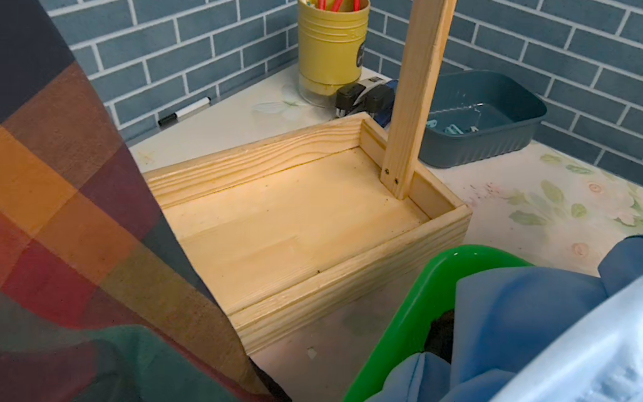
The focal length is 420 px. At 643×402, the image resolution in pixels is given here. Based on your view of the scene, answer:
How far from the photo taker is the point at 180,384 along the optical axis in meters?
0.268

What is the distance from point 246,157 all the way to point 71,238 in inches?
12.58

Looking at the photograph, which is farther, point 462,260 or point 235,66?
point 235,66

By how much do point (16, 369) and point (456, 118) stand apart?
0.684 metres

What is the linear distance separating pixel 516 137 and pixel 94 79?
619 millimetres

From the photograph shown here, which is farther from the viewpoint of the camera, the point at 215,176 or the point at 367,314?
the point at 215,176

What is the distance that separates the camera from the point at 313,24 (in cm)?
64.9

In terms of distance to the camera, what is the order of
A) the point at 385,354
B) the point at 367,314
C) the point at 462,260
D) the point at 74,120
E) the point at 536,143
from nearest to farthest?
the point at 74,120
the point at 385,354
the point at 462,260
the point at 367,314
the point at 536,143

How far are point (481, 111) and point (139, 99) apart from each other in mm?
569

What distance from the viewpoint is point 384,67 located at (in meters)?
0.901

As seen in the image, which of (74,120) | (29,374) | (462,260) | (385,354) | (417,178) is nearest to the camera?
(29,374)

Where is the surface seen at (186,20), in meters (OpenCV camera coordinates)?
(-0.200, -0.255, 0.667)

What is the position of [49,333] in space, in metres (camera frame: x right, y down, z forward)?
(-0.136, 0.063, 0.229)

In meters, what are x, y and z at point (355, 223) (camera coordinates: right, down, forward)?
(0.046, 0.028, 0.532)

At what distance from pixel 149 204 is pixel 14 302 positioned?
0.298 ft

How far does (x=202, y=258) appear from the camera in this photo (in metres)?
0.485

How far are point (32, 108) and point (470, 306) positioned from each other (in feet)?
0.976

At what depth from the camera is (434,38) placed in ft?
1.399

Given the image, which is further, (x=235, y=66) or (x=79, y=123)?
(x=235, y=66)

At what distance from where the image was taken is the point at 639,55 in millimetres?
601

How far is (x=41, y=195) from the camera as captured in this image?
242 millimetres

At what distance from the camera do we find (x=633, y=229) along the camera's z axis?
1.839 feet

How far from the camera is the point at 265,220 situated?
52.9 centimetres
